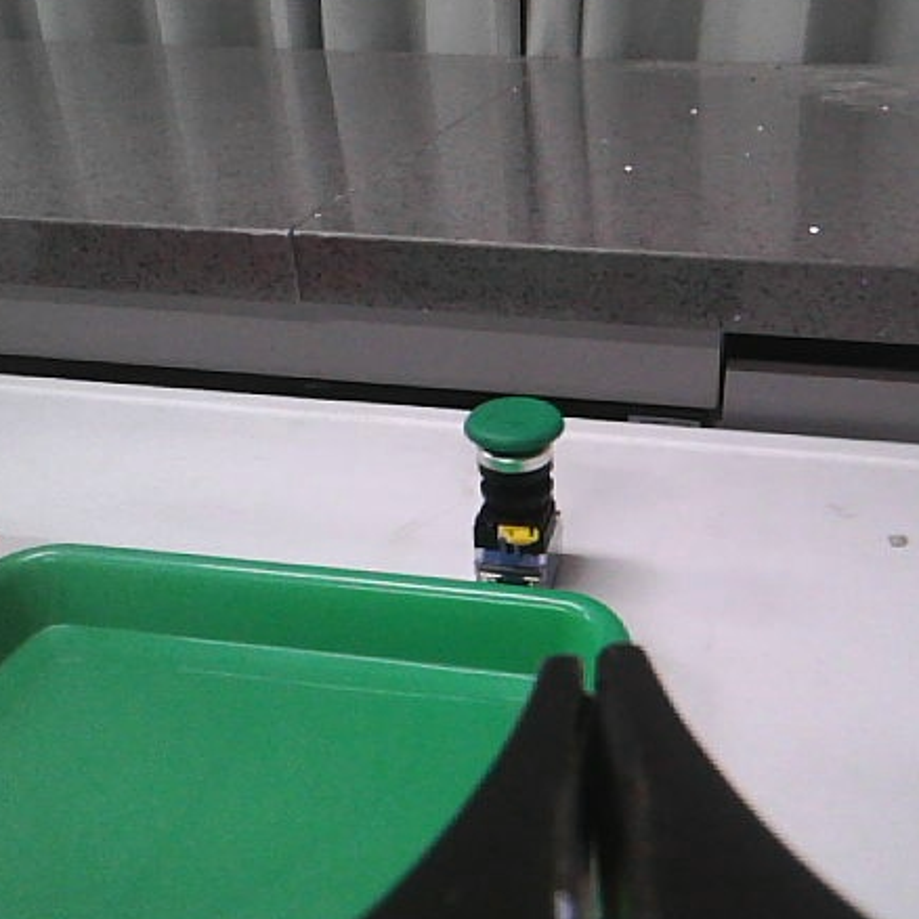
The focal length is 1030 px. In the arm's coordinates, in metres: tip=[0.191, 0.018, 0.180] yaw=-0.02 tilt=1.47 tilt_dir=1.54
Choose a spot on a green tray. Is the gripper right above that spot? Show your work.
Green tray: pixel (191, 760)
Going straight down, the gripper lands: below the picture
Error right in the picture ≈ -0.132 m
Error up in the picture ≈ 0.171 m
Picture right, in the arm's axes = (cos(yaw), sin(yaw)) = (cos(-0.02), sin(-0.02)) = (1.000, -0.020)
Picture up, in the arm's axes = (-sin(yaw), cos(yaw)) = (0.020, 1.000)
Move = error right × picture right + error up × picture up = -0.132 × (1.000, -0.020) + 0.171 × (0.020, 1.000) = (-0.129, 0.174) m
Target = tip + move = (0.191, 0.018) + (-0.129, 0.174) = (0.062, 0.192) m
Distance to move = √((-0.129)² + 0.174²) = 0.217 m
Lined up (within 0.02 m)? 0.217 ≥ 0.02, so no
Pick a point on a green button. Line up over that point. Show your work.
Green button: pixel (517, 424)
Going straight down, the gripper lands: below the picture
Error right in the picture ≈ -0.028 m
Error up in the picture ≈ 0.265 m
Picture right, in the arm's axes = (cos(yaw), sin(yaw)) = (cos(-0.02), sin(-0.02)) = (1.000, -0.020)
Picture up, in the arm's axes = (-sin(yaw), cos(yaw)) = (0.020, 1.000)
Move = error right × picture right + error up × picture up = -0.028 × (1.000, -0.020) + 0.265 × (0.020, 1.000) = (-0.023, 0.266) m
Target = tip + move = (0.191, 0.018) + (-0.023, 0.266) = (0.168, 0.284) m
Distance to move = √((-0.023)² + 0.266²) = 0.267 m
Lined up before the move (within 0.02 m)? 0.267 ≥ 0.02, so no
